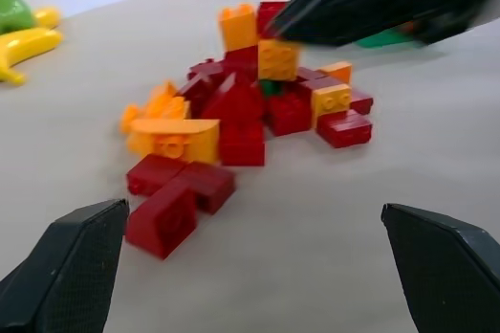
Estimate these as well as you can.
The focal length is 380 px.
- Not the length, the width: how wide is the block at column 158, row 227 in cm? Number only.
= 4.1
